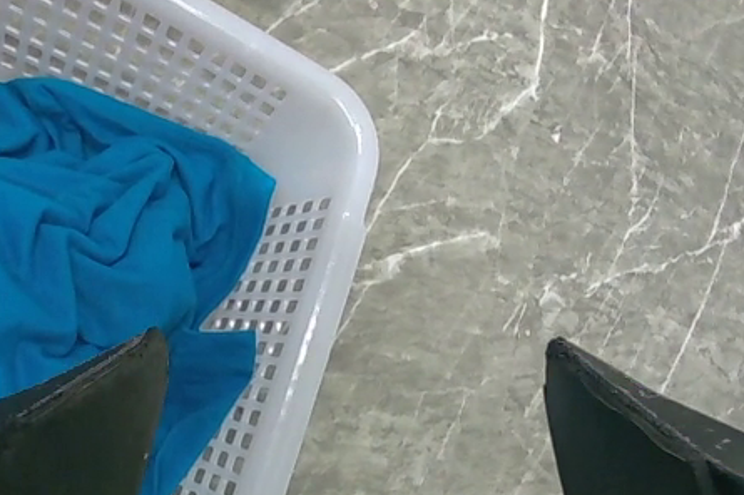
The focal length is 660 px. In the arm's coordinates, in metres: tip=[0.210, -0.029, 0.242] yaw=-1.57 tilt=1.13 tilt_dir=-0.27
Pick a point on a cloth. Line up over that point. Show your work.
Cloth: at (27, 231)
Where the gripper would land: (152, 370)
Gap right in the picture ≈ -0.067 m
Gap up in the picture ≈ 0.050 m
Picture right, in the arm's axes = (cos(yaw), sin(yaw)) = (cos(-1.57), sin(-1.57)) = (0.001, -1.000)
Picture up, in the arm's axes = (-sin(yaw), cos(yaw)) = (1.000, 0.001)
Move = gap right × picture right + gap up × picture up = -0.067 × (0.001, -1.000) + 0.050 × (1.000, 0.001) = (0.050, 0.067) m
New position = tip + move = (0.210, -0.029) + (0.050, 0.067) = (0.260, 0.038) m
Distance to move = √(0.050² + 0.067²) = 0.084 m
Lined up before moving (within 0.02 m)? 0.084 ≥ 0.02, so no
